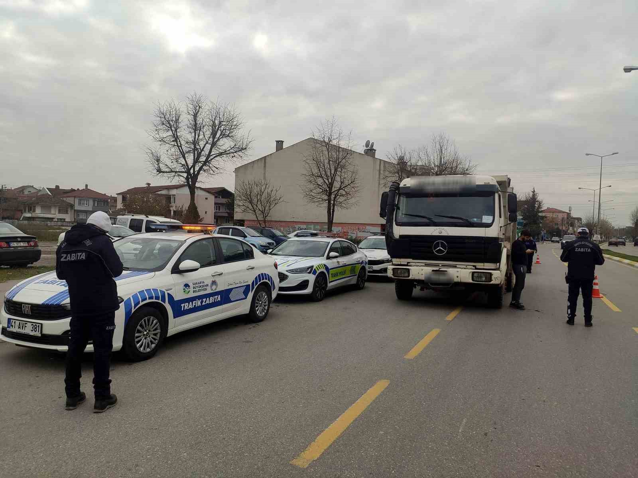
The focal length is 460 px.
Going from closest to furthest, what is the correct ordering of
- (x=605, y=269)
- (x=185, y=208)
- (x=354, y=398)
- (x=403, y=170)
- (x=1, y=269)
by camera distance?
(x=354, y=398) < (x=1, y=269) < (x=605, y=269) < (x=403, y=170) < (x=185, y=208)

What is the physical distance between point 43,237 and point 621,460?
105 feet

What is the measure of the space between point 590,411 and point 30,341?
5769 mm

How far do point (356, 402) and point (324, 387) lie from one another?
0.52 metres

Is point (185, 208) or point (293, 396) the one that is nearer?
point (293, 396)

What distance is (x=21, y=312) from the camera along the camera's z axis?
16.7ft

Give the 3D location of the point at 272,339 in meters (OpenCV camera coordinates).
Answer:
(-0.70, 1.51, 6.89)

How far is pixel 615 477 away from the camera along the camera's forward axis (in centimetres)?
313

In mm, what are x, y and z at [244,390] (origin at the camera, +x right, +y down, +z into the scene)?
(-753, 1537, 4660)

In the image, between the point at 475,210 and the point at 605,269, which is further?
the point at 605,269

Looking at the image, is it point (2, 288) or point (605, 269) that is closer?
point (2, 288)

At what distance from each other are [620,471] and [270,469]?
244 cm

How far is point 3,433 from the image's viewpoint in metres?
3.62

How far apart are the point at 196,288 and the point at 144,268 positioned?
2.48 ft

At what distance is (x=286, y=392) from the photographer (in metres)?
4.61

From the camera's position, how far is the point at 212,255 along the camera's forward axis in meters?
7.05

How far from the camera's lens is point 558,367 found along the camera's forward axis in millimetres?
5684

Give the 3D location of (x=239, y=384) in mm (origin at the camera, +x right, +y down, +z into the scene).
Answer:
(-840, 1532, 4836)

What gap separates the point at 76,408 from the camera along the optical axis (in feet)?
13.5

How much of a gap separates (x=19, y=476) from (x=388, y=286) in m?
11.5

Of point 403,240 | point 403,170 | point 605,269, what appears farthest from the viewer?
point 403,170

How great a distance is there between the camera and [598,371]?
557 cm

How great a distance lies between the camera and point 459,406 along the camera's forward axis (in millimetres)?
4352
